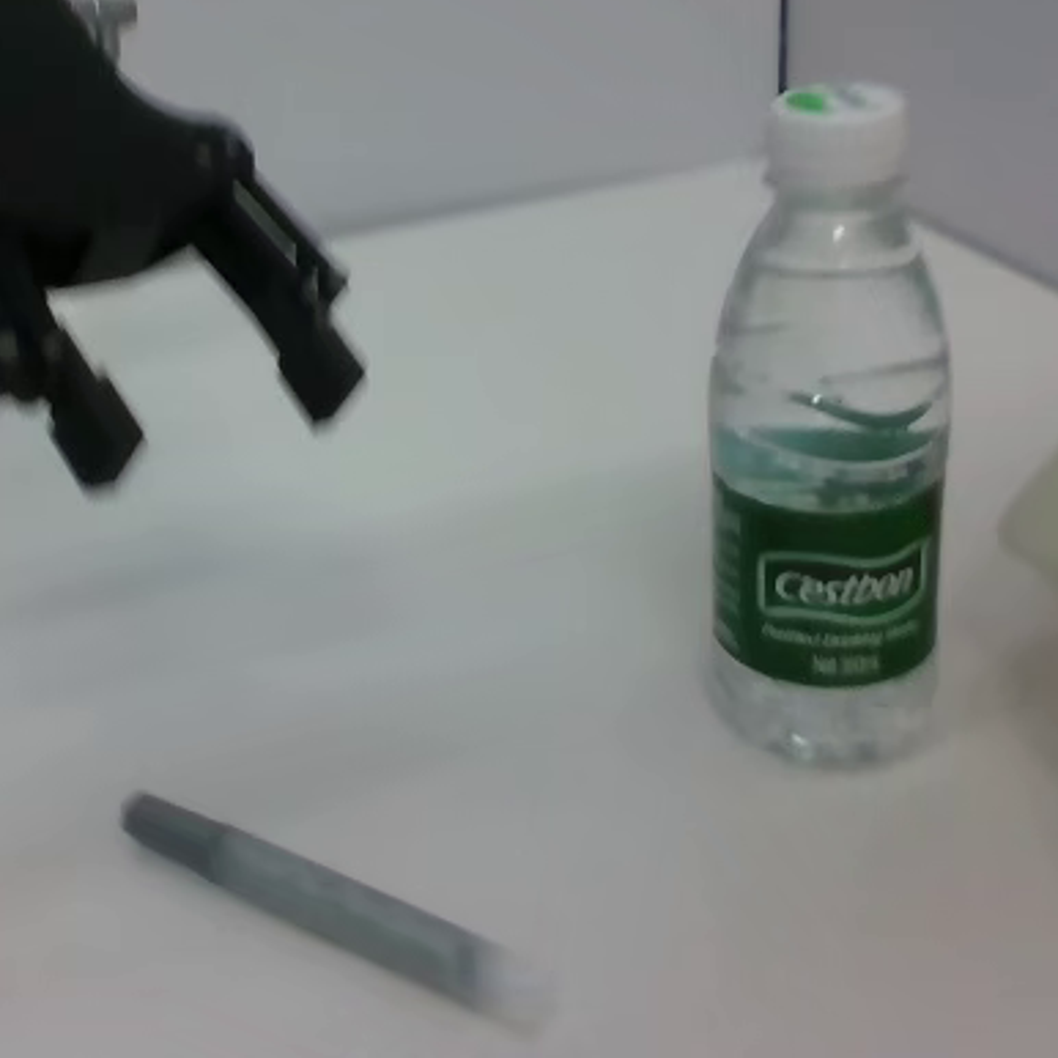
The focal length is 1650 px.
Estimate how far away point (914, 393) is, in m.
0.412
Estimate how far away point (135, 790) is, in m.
0.479
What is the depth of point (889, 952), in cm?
39.6
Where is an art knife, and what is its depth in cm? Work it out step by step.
Location: (324, 911)
Edges: (321, 939), (350, 877)
Size in pixels = √((350 − 321)² + (939 − 877)²) = 68 px
Physical size ≈ 1.7 cm
Depth = focal length × physical size / size in pixels = 1650 × 1.7 / 68 = 41.2 cm
